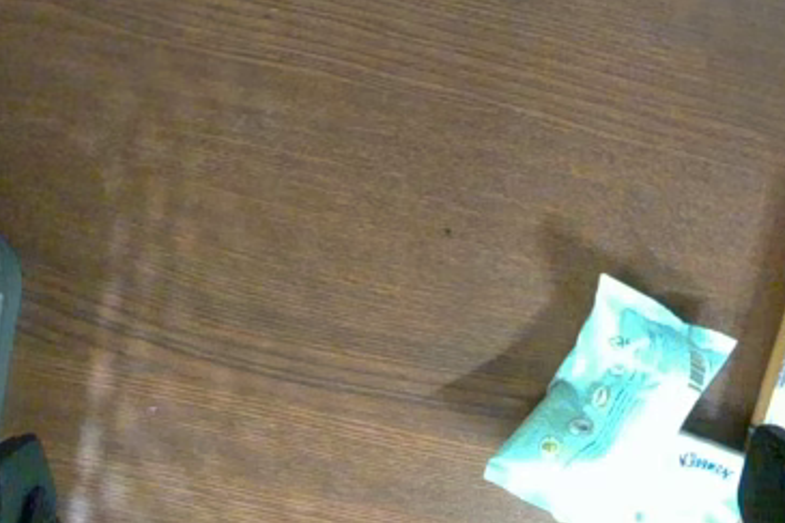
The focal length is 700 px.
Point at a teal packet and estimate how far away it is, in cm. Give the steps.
Position in the image: (583, 459)
Edges: (568, 521), (688, 325)
Apparent span = √((688 - 568)² + (521 - 325)²) = 230 px
True span ≈ 11.5 cm
Distance from the camera = focal length · true span / apparent span = 700 · 11.5 / 230 = 35.0 cm
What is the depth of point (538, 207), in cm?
38.3
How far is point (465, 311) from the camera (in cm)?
37.8
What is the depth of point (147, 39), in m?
0.377
